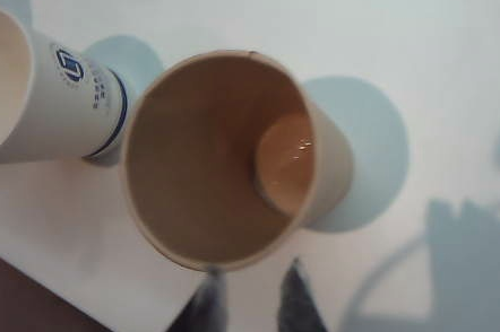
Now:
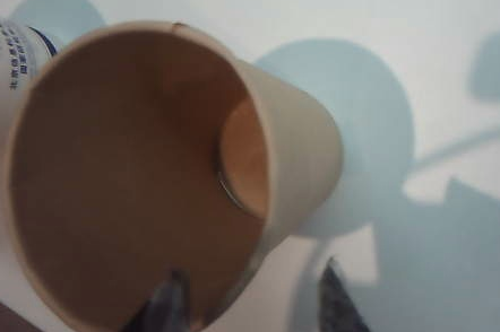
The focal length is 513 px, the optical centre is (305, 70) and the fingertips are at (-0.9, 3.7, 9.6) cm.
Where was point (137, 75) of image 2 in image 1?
[210, 90]
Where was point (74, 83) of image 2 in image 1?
[171, 92]
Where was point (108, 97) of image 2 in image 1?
[189, 107]
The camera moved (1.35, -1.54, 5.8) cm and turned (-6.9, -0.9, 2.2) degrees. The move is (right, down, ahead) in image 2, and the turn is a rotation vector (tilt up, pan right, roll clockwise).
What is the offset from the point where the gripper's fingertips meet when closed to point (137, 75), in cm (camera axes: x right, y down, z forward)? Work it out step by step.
Same point in image 1: (210, 90)
Lens distortion: small
Without the rotation = (210, 90) rotated by (6.9, 0.9, -2.2) degrees = (218, 32)
Parallax in x = 218 - 137 = 81 px
Pixels from centre = 218 - 305 = -87 px
Depth = (focal length × move right - pixels from centre × move ahead) / parallax = (513 × 1.35 - (-87) × 5.8) / 81 = (692.55 - (-504.6)) / 81 = 1197.15 / 81 = 14.8 cm
Right of the camera = (x - centre x) × depth / focal length = (137 - 305) × 14.8 / 513 = -4.8 cm
Down from the camera = (y - centre y) × depth / focal length = (75 - 70) × 14.8 / 513 = 0.1 cm
From the fingertips = (right, down, depth) - fingertips = (-4.8, 0.1, 14.8) - (-0.9, 3.7, 9.6) = (-3.9, -3.6, 5.2) cm
Would the fingertips close on that exact spot? no
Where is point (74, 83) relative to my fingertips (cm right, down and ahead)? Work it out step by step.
Same point in image 1: (171, 92)
Lens distortion: small
Without the rotation = (171, 92) rotated by (6.9, 0.9, -2.2) degrees = (179, 35)
Parallax in x = 179 - 74 = 105 px
Pixels from centre = 179 - 305 = -126 px
Depth = (focal length × move right - pixels from centre × move ahead) / parallax = (513 × 1.35 - (-126) × 5.8) / 105 = (692.55 - (-730.8)) / 105 = 1423.35 / 105 = 13.6 cm
Right of the camera = (x - centre x) × depth / focal length = (74 - 305) × 13.6 / 513 = -6.1 cm
Down from the camera = (y - centre y) × depth / focal length = (83 - 70) × 13.6 / 513 = 0.3 cm
From the fingertips = (right, down, depth) - fingertips = (-6.1, 0.3, 13.6) - (-0.9, 3.7, 9.6) = (-5.2, -3.4, 4.0) cm
Would the fingertips close on that exact spot? no
